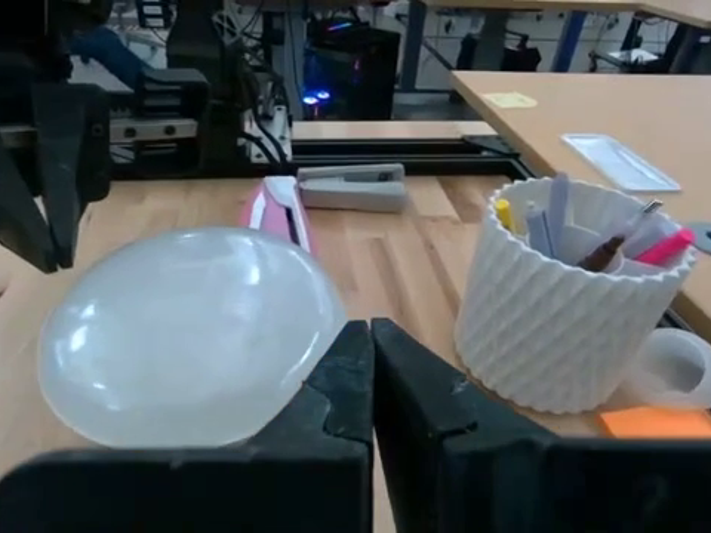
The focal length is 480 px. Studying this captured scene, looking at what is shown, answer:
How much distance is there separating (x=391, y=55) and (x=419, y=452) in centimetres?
255.2

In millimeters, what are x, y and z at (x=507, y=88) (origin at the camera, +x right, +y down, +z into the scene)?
(298, -352, 962)

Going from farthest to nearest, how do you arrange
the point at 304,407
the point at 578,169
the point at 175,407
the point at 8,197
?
the point at 578,169 → the point at 8,197 → the point at 175,407 → the point at 304,407

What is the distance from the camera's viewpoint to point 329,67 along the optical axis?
2.286 metres

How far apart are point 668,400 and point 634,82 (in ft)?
3.126

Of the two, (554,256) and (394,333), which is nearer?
(394,333)

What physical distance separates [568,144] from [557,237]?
0.483 meters

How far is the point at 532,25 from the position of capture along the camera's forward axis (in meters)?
3.236

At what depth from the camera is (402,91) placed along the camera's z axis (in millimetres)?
3065

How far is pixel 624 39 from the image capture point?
346.2 cm

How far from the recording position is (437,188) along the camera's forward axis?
588 millimetres

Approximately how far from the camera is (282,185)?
0.497 meters

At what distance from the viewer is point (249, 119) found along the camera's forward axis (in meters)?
0.604

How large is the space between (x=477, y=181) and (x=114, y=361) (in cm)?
54.7

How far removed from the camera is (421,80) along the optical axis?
3.263 m

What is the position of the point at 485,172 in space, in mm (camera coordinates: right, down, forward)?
(165, -121, 625)

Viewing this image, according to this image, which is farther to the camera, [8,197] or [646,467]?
[8,197]

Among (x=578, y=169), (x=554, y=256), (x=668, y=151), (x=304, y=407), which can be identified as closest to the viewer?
(x=304, y=407)

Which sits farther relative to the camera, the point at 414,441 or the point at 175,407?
the point at 175,407

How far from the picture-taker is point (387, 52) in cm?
235.5

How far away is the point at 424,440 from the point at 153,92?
0.226 metres

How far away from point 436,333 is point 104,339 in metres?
0.291

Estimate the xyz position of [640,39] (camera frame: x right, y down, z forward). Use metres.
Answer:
(1.964, -1.572, 3.415)
